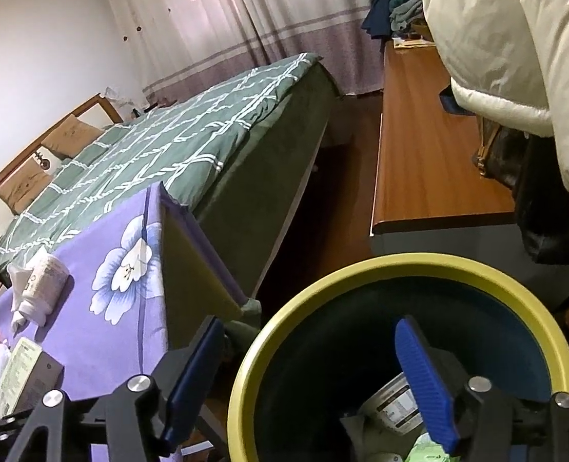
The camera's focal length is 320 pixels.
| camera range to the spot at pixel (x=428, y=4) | 0.2 m |
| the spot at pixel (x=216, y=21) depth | 2.5 m |
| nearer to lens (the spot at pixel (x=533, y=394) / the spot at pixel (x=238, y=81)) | The spot at pixel (x=533, y=394) |
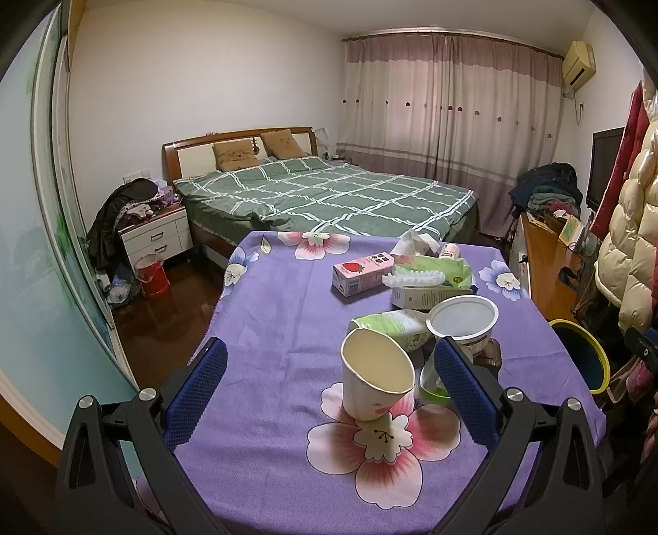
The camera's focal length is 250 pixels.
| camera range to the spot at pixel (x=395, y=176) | 2.4 m |
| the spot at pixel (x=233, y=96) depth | 2.0 m |
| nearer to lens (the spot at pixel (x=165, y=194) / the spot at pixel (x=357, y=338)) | The spot at pixel (x=357, y=338) |
